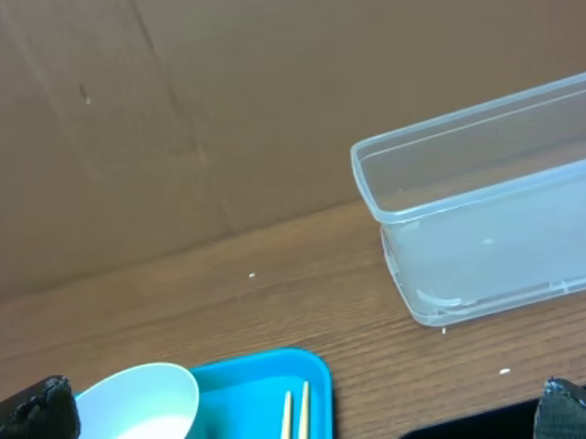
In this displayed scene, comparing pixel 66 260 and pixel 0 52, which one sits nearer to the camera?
pixel 0 52

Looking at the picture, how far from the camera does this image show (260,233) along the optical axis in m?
0.642

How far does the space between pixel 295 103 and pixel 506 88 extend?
0.253 metres

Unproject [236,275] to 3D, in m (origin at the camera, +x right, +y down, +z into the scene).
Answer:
(-0.065, 0.065, 0.560)

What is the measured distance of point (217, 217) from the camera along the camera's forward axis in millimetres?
654

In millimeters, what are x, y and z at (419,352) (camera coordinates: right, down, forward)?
(95, 99, 356)

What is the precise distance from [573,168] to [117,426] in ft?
1.213

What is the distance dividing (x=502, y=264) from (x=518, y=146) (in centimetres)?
18.6

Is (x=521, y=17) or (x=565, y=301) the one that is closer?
(x=565, y=301)

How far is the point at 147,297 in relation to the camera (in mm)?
582

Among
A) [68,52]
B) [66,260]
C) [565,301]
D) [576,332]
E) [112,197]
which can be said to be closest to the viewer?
[576,332]

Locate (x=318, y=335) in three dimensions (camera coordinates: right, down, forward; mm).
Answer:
(22, 100, 413)

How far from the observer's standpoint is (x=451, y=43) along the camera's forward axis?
1.803 ft

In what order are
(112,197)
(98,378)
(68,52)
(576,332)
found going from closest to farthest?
(576,332) → (98,378) → (68,52) → (112,197)

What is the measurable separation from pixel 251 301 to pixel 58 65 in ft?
1.188

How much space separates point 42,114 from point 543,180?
56.4 centimetres

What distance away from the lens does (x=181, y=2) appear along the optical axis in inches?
21.23

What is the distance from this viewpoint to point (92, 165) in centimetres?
62.7

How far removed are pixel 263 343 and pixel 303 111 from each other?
292mm

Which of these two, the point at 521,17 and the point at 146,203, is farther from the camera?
the point at 146,203

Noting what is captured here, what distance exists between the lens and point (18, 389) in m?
0.490

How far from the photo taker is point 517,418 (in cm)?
23.9

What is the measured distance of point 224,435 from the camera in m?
0.342
